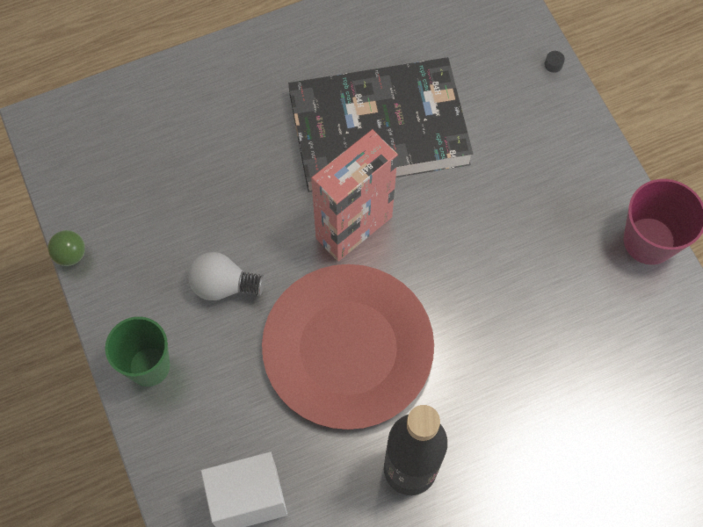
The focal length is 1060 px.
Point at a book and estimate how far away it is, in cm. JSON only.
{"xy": [387, 107], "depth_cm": 132.6}
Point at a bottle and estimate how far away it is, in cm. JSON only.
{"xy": [415, 451], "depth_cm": 102.1}
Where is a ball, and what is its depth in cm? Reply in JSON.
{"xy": [66, 248], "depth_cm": 124.3}
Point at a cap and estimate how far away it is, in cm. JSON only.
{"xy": [554, 61], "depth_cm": 136.8}
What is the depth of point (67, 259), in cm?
124.8
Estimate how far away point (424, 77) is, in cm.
134.2
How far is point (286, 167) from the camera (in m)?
1.33
